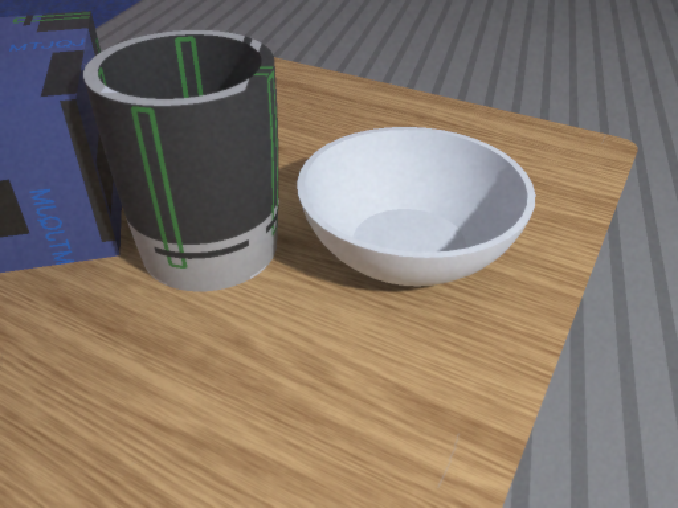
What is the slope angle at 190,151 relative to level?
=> 89 deg
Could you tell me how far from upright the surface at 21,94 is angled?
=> 90 deg
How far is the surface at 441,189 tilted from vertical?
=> 42 deg
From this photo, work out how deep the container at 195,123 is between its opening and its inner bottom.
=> 7.7 centimeters
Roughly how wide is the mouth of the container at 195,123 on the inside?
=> 5.8 centimeters
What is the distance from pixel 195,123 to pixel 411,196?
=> 12.3 centimeters
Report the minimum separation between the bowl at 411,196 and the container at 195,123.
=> 0.8 centimeters
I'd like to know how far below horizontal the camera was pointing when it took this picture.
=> 39 deg
